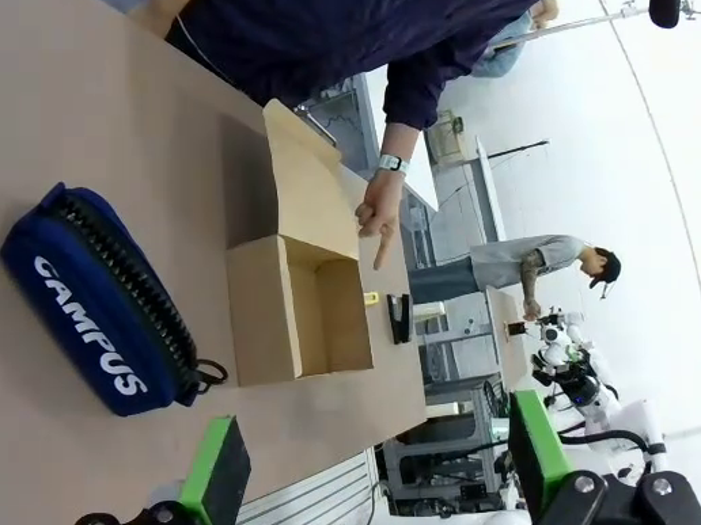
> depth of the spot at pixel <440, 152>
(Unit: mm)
4519 mm or so.
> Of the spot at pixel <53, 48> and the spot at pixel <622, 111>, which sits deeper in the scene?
The spot at pixel <622, 111> is further away.
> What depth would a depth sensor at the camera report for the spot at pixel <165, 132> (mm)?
Its depth is about 567 mm.
